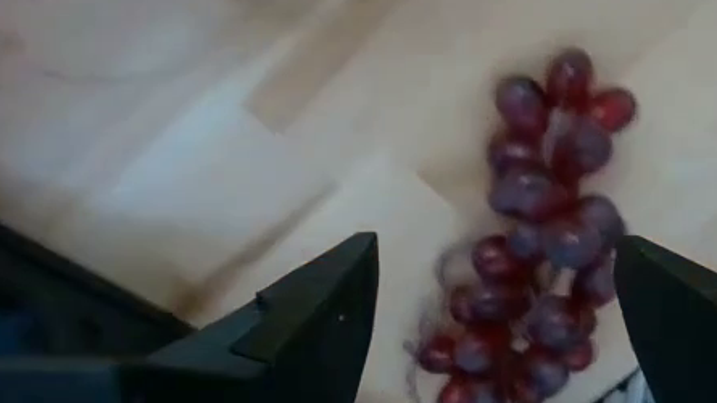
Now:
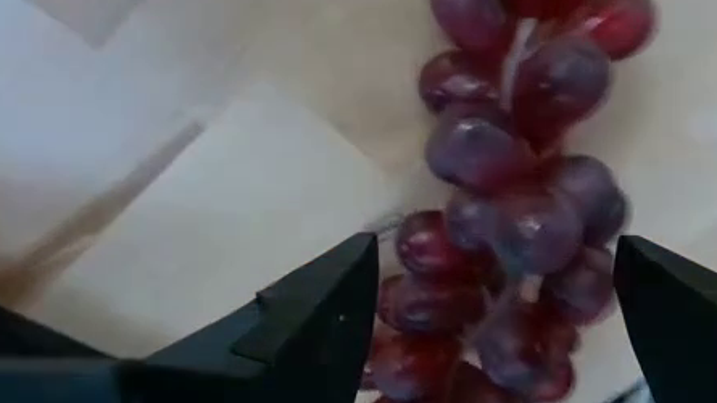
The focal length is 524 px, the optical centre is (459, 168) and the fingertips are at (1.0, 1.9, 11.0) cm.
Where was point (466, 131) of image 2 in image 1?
[523, 180]
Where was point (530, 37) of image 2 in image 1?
[561, 122]
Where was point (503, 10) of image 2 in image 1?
[542, 105]
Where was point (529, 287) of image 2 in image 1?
[563, 285]
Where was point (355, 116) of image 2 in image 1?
[440, 175]
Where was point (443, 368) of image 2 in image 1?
[503, 348]
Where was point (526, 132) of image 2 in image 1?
[562, 180]
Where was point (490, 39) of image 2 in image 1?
[534, 123]
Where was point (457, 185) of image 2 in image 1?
[515, 216]
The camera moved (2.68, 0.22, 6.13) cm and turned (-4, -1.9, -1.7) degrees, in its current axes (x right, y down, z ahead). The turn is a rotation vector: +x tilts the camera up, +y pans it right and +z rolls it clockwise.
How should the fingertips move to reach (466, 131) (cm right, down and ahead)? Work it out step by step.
Same point in image 1: (523, 180)
Lens distortion: small
Corrected for the turn = (523, 180) rotated by (4, 1.9, 1.7) degrees = (541, 146)
Shift in x = 541 − 466 = 75 px
Pixels from centre = 541 − 459 = 82 px
Depth = (focal length × move right − pixels from centre × move ahead) / shift = (524 × 2.68 − 82 × 6.13) / 75 = (1404.32 − 502.66) / 75 = 901.66 / 75 = 12.0 cm
Right of the camera = (x − centre x) × depth / focal length = (466 − 459) × 12.0 / 524 = 0.2 cm
Down from the camera = (y − centre y) × depth / focal length = (131 − 168) × 12.0 / 524 = -0.8 cm
Offset = (right, down, depth) − fingertips = (0.2, -0.8, 12.0) − (1.0, 1.9, 11.0) = (-0.8, -2.7, 1.0) cm
Is that point where the fingertips would close? no
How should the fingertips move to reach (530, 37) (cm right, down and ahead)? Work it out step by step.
Same point in image 1: (561, 122)
Lens distortion: small
Corrected for the turn = (561, 122) rotated by (4, 1.9, 1.7) degrees = (582, 88)
Shift in x = 582 − 530 = 52 px
Pixels from centre = 582 − 459 = 123 px
Depth = (focal length × move right − pixels from centre × move ahead) / shift = (524 × 2.68 − 123 × 6.13) / 52 = (1404.32 − 753.99) / 52 = 650.33 / 52 = 12.5 cm
Right of the camera = (x − centre x) × depth / focal length = (530 − 459) × 12.5 / 524 = 1.7 cm
Down from the camera = (y − centre y) × depth / focal length = (37 − 168) × 12.5 / 524 = -3.1 cm
Offset = (right, down, depth) − fingertips = (1.7, -3.1, 12.5) − (1.0, 1.9, 11.0) = (0.7, -5.0, 1.5) cm
Is that point where the fingertips would close? no
